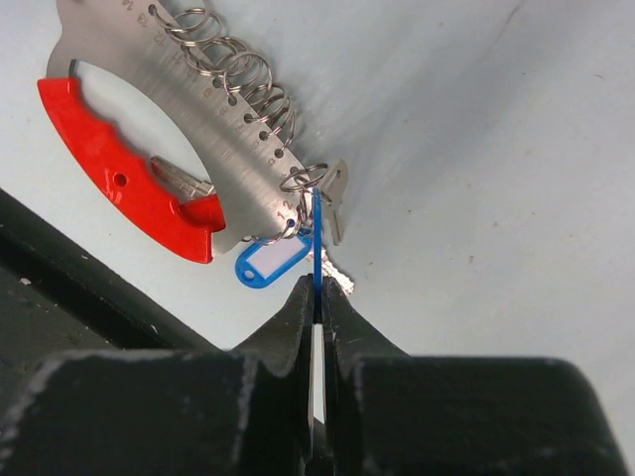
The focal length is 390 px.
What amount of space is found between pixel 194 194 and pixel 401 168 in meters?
0.103

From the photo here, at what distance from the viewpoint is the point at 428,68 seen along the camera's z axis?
0.168 meters

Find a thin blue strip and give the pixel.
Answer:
[317,233]

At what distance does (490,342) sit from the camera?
0.207m

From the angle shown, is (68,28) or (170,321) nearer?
(68,28)

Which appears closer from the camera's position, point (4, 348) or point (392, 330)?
point (392, 330)

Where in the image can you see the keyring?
(198,119)

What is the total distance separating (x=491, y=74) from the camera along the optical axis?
0.545ft

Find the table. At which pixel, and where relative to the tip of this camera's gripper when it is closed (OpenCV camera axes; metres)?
(476, 119), offset (0.070, -0.071, 0.023)

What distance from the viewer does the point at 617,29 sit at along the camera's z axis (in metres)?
0.156

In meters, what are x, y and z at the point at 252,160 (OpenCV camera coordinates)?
(-0.033, -0.038, 0.187)

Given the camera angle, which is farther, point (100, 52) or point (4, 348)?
point (4, 348)

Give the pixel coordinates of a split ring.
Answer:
(303, 178)

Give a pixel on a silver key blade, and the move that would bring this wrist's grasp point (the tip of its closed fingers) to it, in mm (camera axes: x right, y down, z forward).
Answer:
[334,203], offset (7, -34, 37)

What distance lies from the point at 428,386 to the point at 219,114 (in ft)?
0.578

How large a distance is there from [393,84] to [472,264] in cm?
9.5

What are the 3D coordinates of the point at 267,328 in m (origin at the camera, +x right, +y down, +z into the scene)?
(-0.013, 0.021, 0.093)

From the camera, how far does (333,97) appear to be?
17.6 cm

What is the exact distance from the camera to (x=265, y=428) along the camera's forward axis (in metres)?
0.046

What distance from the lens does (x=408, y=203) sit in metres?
0.188

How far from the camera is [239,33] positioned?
0.171 meters

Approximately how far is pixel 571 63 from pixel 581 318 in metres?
0.124

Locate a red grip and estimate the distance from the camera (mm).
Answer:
(109, 164), 191 mm
